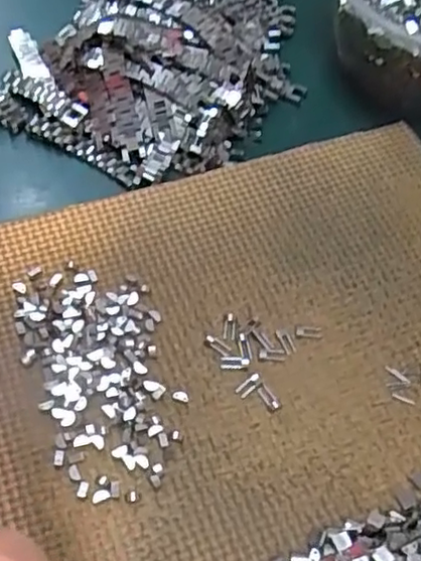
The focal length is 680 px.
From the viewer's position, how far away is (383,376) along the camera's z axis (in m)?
0.305

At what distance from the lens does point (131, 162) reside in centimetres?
36.0

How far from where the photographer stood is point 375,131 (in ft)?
1.261

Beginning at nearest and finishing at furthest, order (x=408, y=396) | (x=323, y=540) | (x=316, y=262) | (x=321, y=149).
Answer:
1. (x=323, y=540)
2. (x=408, y=396)
3. (x=316, y=262)
4. (x=321, y=149)

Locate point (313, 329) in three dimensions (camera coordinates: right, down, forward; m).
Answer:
(0.047, 0.023, 0.313)

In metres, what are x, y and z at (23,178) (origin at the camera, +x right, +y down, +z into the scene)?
(-0.099, -0.054, 0.357)

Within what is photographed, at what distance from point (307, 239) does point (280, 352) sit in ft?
0.215

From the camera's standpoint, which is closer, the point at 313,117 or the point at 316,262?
the point at 316,262

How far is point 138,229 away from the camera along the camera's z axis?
0.334 metres

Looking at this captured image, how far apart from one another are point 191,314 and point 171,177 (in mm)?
85

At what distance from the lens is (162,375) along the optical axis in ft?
0.956

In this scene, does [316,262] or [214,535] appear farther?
[316,262]

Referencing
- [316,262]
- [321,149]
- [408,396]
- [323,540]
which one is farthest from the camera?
[321,149]

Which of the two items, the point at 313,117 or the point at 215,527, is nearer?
the point at 215,527

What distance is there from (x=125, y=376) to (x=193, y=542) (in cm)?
7.3

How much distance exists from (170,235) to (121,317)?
0.178 ft

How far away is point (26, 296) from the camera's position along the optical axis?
0.989 ft

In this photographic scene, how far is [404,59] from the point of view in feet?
1.201

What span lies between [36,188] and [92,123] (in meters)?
0.046

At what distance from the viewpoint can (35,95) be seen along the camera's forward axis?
0.368 metres

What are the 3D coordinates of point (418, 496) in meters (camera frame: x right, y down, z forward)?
(0.083, 0.087, 0.275)

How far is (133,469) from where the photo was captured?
0.268 metres

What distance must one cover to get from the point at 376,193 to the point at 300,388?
12.0 cm
